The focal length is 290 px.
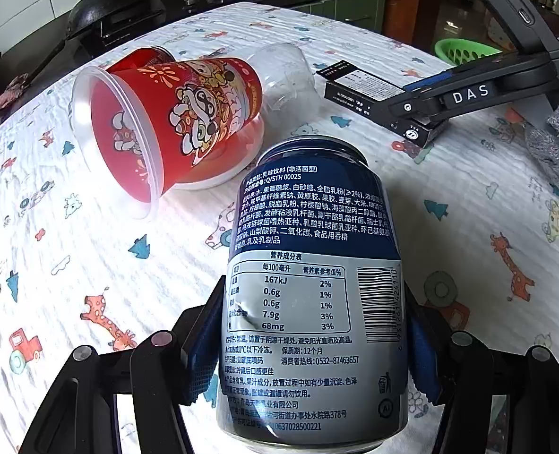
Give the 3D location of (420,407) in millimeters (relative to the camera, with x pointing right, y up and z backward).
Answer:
(65, -89, -109)

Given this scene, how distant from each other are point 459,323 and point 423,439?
66 millimetres

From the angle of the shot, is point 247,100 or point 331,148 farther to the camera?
point 247,100

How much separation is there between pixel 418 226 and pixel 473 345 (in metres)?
0.113

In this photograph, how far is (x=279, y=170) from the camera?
0.100 meters

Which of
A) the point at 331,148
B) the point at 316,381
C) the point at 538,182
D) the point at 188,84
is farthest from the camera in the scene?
the point at 538,182

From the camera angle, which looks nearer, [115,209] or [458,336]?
[458,336]

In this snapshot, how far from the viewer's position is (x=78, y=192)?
0.687 feet

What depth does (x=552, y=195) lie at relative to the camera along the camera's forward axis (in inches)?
6.61

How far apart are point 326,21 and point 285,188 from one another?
0.458 meters

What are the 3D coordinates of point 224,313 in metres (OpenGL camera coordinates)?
(-0.017, -0.027, -0.087)

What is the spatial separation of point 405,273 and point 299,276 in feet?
0.311

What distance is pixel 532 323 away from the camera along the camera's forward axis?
0.119m

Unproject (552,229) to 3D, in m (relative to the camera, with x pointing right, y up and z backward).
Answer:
(0.209, -0.007, -0.151)

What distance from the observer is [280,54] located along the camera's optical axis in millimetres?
195

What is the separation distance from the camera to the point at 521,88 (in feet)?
0.326

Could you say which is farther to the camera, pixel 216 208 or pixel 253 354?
pixel 216 208

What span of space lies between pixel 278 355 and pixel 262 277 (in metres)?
0.023

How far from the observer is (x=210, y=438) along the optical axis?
0.111m

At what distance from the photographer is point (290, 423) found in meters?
0.064

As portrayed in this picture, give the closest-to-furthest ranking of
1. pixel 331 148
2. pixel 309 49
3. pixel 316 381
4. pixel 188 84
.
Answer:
pixel 316 381
pixel 331 148
pixel 188 84
pixel 309 49

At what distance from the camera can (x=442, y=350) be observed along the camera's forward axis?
6.7 centimetres

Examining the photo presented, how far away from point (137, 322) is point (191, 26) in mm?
532
